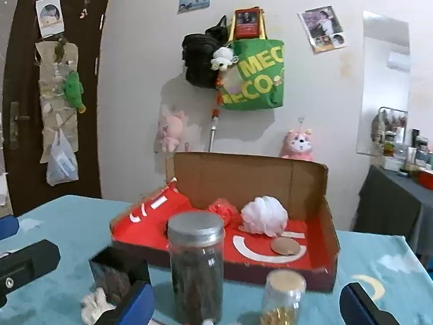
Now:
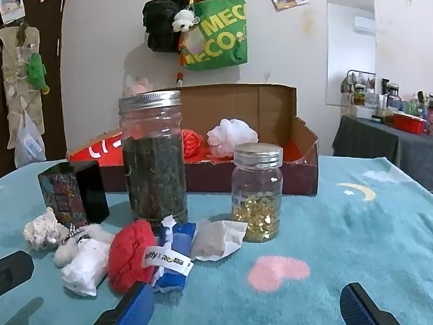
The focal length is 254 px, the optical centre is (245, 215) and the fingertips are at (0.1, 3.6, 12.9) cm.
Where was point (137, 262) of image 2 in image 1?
out of view
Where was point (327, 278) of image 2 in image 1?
out of view
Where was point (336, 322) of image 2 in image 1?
out of view
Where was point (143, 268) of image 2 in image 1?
out of view
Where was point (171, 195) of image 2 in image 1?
[210, 298]
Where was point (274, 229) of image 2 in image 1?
out of view
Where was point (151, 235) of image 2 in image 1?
out of view
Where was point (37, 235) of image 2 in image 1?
[91, 315]
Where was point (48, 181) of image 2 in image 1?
[100, 268]
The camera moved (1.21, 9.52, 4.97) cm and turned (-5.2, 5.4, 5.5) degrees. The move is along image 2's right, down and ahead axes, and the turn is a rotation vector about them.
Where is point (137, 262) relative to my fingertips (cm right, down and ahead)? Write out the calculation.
Match in image 1: out of view, so can't triangulate
Depth by eye ≈ 14.3 cm
Right of the camera ≈ -6.6 cm
Down from the camera ≈ 2.9 cm
Offset = (right, down, depth) - fingertips = (-6.6, 2.9, 14.3) - (0.1, 3.6, 12.9) = (-6.7, -0.7, 1.4) cm
Is that point where the fingertips would close? no
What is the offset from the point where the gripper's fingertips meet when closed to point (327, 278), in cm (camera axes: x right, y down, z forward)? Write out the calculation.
Match in image 1: out of view, so can't triangulate
Depth by eye ≈ 17.2 cm
Right of the camera ≈ 5.9 cm
Down from the camera ≈ 4.5 cm
Offset = (right, down, depth) - fingertips = (5.9, 4.5, 17.2) - (0.1, 3.6, 12.9) = (5.8, 0.9, 4.3) cm
Is that point where the fingertips would close? no
